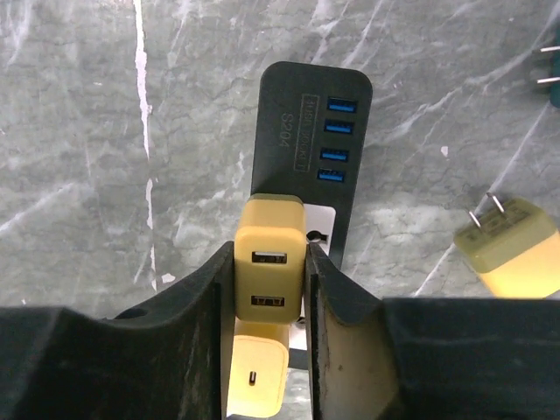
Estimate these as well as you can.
I'm about to grab the yellow plug @ (271,241). How wide is it in mm? Answer: 26
Estimate depth: the yellow plug @ (271,241). (Unit: mm) Answer: 127
Length of the yellow plug @ (271,241) in mm? Answer: 53
